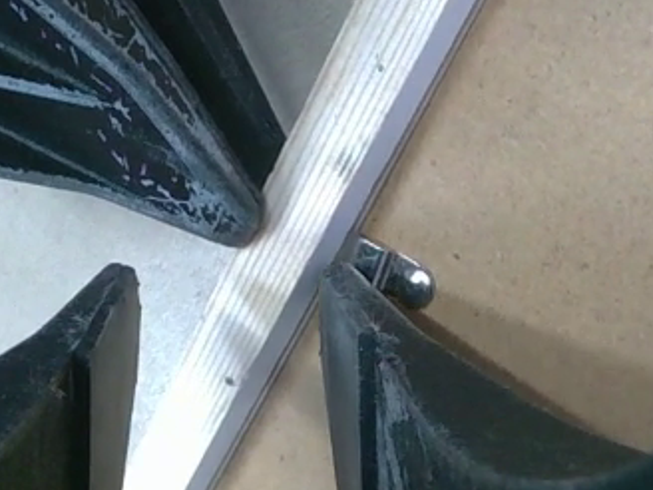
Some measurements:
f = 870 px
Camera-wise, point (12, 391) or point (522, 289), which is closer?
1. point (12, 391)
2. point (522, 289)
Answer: 1
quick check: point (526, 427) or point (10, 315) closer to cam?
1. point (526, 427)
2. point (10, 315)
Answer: 1
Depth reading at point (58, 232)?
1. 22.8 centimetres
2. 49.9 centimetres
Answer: 1
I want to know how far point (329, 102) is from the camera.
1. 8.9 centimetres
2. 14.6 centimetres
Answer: 2
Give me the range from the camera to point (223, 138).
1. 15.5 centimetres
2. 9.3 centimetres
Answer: 1
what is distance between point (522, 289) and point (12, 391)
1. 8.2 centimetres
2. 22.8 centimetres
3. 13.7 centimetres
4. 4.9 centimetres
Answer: 1
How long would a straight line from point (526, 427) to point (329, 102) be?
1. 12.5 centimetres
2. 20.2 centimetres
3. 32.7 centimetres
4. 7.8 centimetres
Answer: 4
